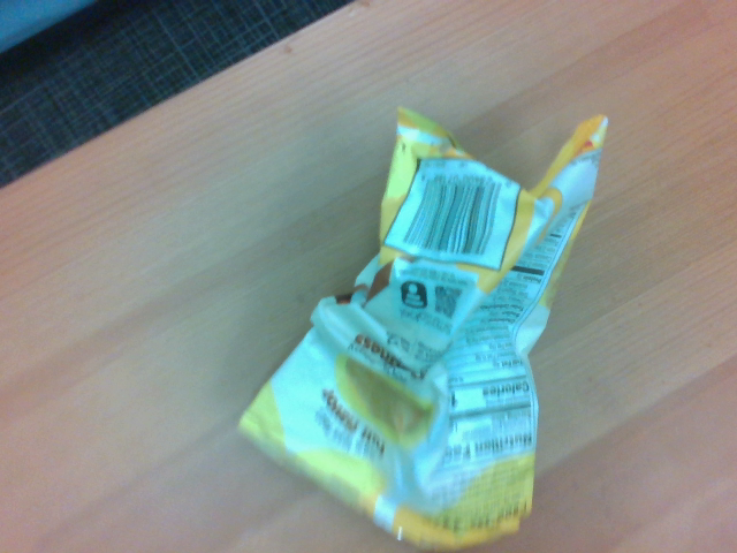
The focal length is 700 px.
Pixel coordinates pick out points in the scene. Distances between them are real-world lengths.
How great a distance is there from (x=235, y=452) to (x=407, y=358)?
10.3 centimetres

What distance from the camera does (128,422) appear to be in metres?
0.291

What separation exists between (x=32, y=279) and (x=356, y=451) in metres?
0.155

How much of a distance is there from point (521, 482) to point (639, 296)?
0.111 m

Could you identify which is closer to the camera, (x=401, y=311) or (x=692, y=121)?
(x=401, y=311)

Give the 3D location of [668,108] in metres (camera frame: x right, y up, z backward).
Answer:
(0.131, 0.071, -0.310)

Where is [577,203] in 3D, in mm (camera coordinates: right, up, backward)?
(75, 24, -253)

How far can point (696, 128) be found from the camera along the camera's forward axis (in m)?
0.311

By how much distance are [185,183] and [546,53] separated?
0.165 m

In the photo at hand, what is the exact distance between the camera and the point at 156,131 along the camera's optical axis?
291 mm

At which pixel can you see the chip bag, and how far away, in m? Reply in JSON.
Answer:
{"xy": [455, 369], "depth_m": 0.238}

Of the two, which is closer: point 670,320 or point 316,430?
point 316,430

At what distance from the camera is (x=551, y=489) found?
30.5cm

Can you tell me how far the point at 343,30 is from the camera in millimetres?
300

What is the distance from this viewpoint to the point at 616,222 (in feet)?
1.010

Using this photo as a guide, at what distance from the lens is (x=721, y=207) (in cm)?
31.2

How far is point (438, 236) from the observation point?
234 mm
